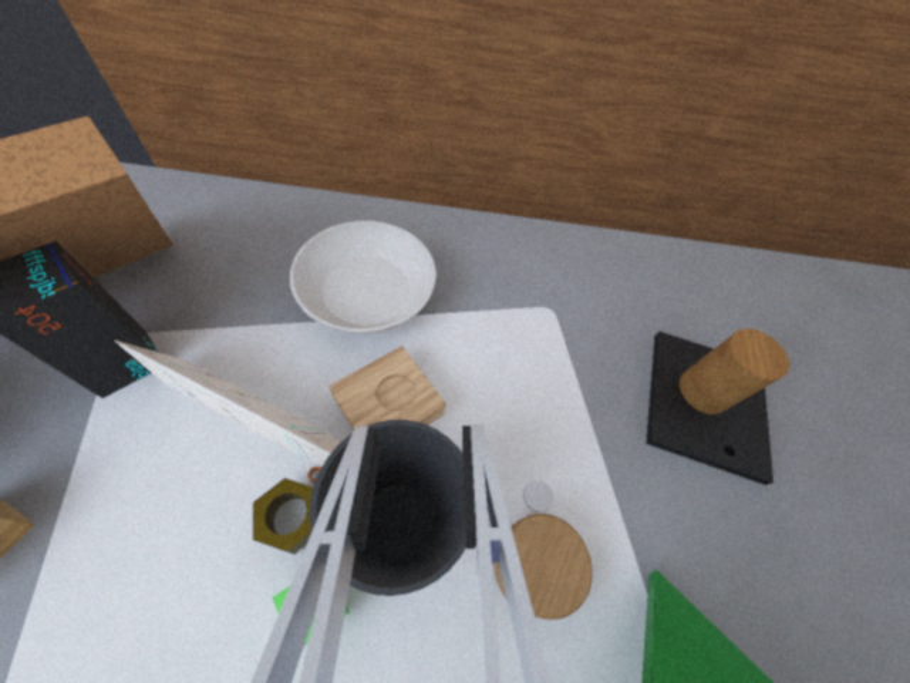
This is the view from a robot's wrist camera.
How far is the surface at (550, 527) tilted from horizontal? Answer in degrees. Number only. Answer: 0
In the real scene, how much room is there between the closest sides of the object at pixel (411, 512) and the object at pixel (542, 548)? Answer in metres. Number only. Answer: 0.034
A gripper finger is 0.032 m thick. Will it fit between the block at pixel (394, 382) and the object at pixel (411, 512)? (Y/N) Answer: N.
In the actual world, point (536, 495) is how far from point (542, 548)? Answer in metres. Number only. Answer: 0.044
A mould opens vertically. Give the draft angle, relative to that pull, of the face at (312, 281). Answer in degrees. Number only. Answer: 48
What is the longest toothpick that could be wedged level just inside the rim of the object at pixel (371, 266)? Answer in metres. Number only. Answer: 0.115
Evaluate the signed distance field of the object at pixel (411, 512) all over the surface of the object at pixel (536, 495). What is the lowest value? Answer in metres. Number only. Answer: 0.060
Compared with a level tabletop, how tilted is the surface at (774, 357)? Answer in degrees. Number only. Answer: 0
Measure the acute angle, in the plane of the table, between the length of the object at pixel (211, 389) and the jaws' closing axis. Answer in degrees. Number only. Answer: 26
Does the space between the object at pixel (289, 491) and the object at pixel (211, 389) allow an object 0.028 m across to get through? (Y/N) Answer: N.
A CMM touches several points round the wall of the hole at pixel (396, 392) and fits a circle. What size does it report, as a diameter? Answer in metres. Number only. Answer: 0.030
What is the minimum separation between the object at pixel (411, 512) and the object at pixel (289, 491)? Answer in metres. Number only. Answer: 0.018
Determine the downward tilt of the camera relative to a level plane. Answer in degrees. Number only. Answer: 58
